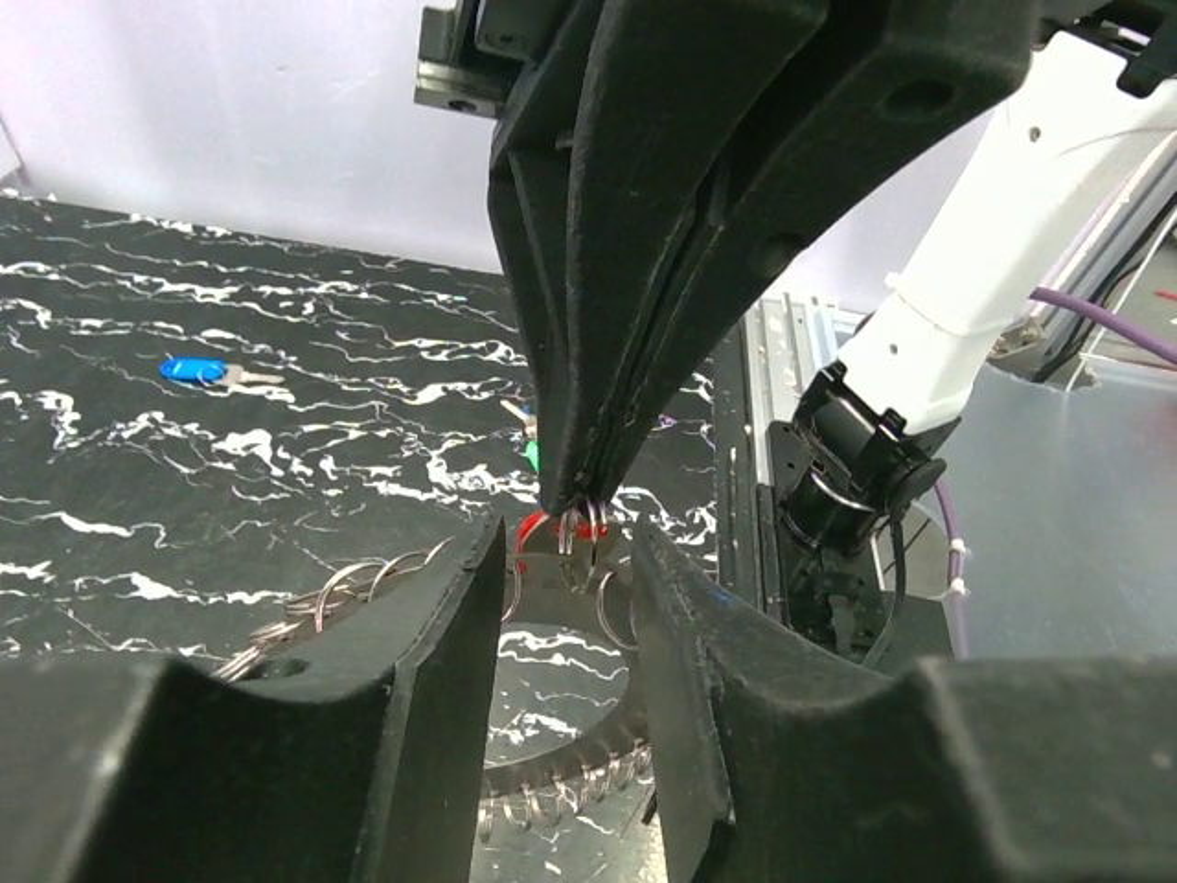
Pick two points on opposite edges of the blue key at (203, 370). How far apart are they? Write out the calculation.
Real span ≈ 5.0 cm
Edges: (160, 370), (227, 370)
Span in the image = 227 - 160 = 67 px
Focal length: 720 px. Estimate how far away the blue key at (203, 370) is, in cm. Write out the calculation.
Depth = focal length × real span / span in the image = 720 × 5.0 / 67 = 53.7 cm
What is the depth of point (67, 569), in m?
0.441
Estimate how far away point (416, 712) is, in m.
0.076
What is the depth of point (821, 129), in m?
0.091
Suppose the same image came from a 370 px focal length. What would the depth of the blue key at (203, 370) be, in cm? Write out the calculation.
Depth = focal length × real span / span in the image = 370 × 5.0 / 67 = 27.6 cm
